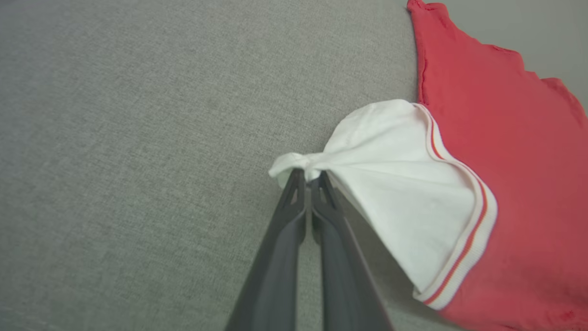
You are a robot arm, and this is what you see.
The camera's distance to the spot at pixel (320, 18) is greater than its distance to the spot at pixel (248, 153) by 3.4 inches.
